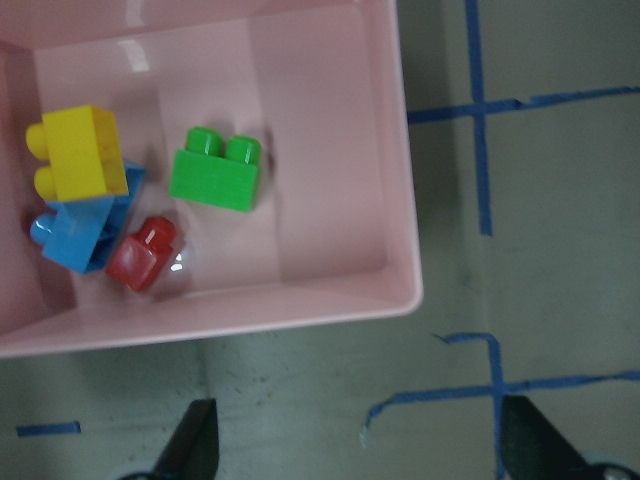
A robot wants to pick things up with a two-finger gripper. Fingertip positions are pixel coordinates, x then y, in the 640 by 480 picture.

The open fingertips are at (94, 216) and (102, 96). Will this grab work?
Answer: Yes

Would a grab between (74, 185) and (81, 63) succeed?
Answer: No

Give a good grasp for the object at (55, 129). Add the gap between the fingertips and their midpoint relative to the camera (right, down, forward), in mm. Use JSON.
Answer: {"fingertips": [[30, 159], [141, 152]], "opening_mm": 85, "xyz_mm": [-180, -61, 346]}

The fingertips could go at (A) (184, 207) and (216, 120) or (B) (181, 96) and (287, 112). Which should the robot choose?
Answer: A

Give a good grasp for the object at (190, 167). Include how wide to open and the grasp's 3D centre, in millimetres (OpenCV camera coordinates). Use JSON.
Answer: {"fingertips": [[171, 158], [274, 180]], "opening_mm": 86, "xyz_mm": [-84, -55, 375]}

